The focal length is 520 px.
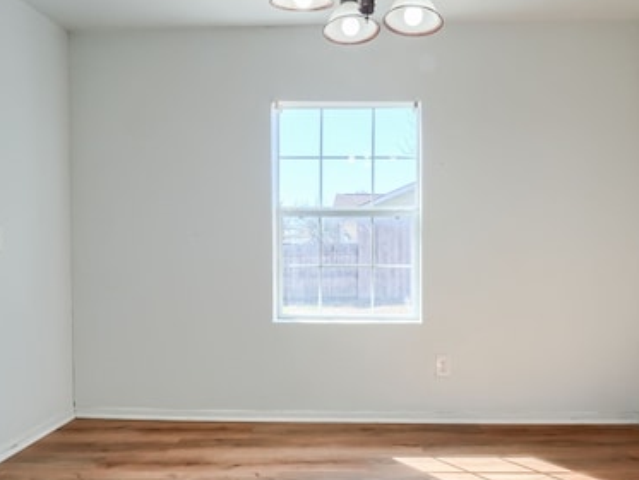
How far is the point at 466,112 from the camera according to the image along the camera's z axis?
309cm

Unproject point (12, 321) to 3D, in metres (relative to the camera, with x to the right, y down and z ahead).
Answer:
(-1.60, 0.44, 2.93)

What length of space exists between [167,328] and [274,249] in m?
0.83

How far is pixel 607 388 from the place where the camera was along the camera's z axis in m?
2.94

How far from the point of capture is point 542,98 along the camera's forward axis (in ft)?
9.97

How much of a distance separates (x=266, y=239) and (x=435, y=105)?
131 centimetres

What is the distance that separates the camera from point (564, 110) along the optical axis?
3019mm

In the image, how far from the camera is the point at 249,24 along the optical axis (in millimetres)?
3274

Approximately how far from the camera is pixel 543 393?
2.99m

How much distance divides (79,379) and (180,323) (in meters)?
0.75

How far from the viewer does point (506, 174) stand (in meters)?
3.05

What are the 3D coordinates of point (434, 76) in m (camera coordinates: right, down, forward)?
(0.70, -0.98, 3.13)

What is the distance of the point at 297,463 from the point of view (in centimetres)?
256

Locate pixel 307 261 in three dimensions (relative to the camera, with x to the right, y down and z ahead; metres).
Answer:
(-0.06, 0.14, 3.31)

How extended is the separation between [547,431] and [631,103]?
2.01m

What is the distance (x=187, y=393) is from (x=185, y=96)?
183cm

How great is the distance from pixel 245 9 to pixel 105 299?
6.34 ft

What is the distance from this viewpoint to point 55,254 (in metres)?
3.31
